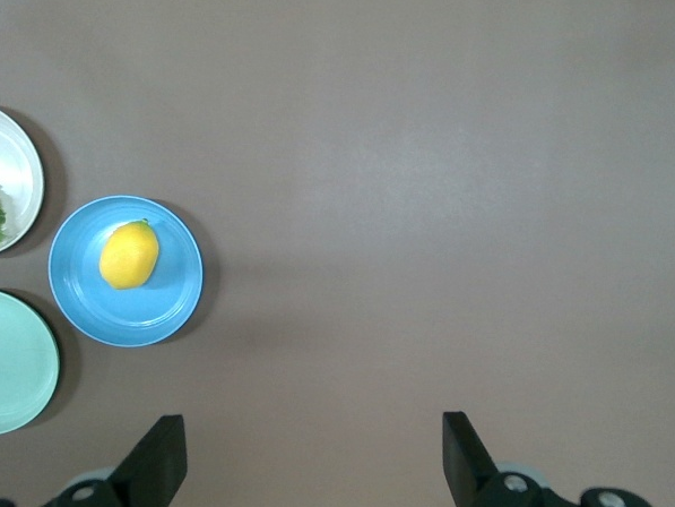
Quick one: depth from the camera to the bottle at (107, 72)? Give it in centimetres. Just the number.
not in the image

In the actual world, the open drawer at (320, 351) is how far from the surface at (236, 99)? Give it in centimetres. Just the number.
not visible

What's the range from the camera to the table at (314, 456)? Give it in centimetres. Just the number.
61.7

